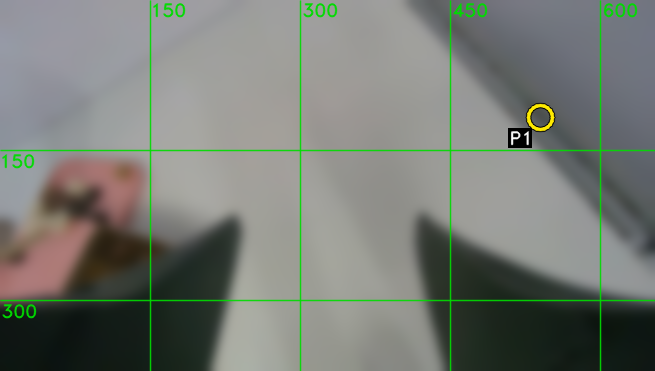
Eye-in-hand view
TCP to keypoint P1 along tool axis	24 cm
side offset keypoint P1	Right: 26 cm
